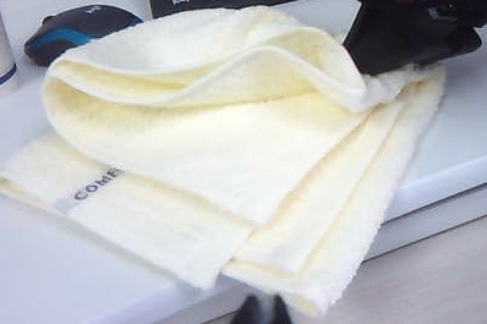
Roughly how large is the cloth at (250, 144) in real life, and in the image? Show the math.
Physical span ~ 18.6 cm
Edge pixels: (63, 55), (384, 208)
Span in pixels = sqrt((384 - 63)**2 + (208 - 55)**2) = 356 px
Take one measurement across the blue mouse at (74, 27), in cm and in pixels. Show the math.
Physical span ~ 7.6 cm
Edge pixels: (25, 51), (117, 8)
Span in pixels = sqrt((117 - 25)**2 + (51 - 8)**2) = 102 px
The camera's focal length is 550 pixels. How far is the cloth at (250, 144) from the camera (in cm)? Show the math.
Distance = focal length * physical span / span in pixels = 550 * 18.6 / 356 = 28.7 cm
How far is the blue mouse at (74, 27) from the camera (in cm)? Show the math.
Distance = focal length * physical span / span in pixels = 550 * 7.6 / 102 = 41.0 cm
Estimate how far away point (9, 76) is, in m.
0.393
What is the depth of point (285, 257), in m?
0.233
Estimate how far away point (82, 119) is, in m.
0.306
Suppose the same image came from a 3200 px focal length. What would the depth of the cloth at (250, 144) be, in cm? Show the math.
Distance = focal length * physical span / span in pixels = 3200 * 18.6 / 356 = 167.2 cm
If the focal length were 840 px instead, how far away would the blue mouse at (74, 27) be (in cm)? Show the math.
Distance = focal length * physical span / span in pixels = 840 * 7.6 / 102 = 62.6 cm
